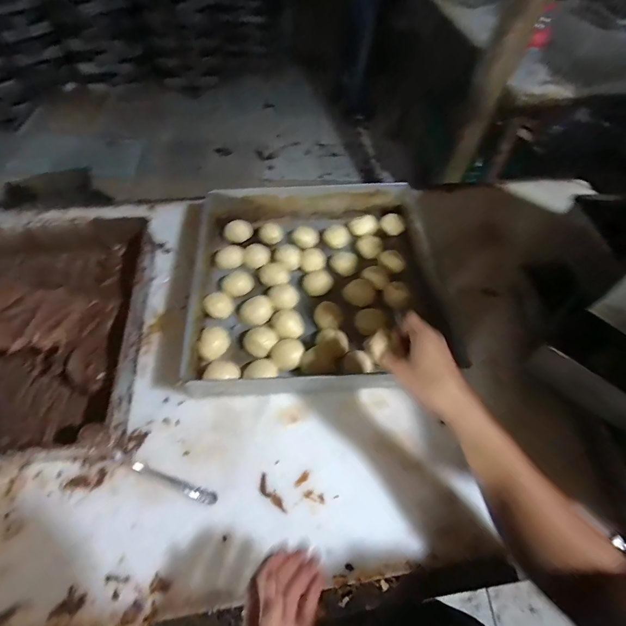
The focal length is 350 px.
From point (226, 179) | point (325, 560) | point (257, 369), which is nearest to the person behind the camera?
point (325, 560)

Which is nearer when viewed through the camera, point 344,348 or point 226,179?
point 344,348

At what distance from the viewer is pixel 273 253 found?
68.2 cm

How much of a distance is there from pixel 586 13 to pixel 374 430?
216.1 centimetres

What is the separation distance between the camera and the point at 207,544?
43.3 centimetres

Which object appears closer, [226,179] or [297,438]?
[297,438]

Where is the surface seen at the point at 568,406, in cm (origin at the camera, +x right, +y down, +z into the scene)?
(36.7, 13.4, 50.7)

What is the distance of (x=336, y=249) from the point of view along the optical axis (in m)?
0.713

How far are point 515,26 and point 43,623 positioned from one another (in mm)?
1605

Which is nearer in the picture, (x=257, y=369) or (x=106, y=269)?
(x=257, y=369)

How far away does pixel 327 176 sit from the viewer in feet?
7.113

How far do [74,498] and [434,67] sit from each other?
1.879 m

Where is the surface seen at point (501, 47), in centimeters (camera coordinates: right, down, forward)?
(57.9, -81.4, 108.2)

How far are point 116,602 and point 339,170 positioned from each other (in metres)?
2.147

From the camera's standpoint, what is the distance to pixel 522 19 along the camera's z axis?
1.008 m

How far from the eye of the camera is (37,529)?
0.428m

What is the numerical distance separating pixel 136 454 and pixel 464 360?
0.526 metres

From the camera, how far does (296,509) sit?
45.9 centimetres

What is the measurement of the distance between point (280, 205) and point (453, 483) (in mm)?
574

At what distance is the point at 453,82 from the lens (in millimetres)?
1401

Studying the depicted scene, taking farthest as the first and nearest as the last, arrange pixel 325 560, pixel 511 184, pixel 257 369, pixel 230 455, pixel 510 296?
pixel 511 184 > pixel 510 296 > pixel 257 369 > pixel 230 455 > pixel 325 560

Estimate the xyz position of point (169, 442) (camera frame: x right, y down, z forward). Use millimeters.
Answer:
(-201, 181, 494)

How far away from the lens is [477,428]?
0.363 metres
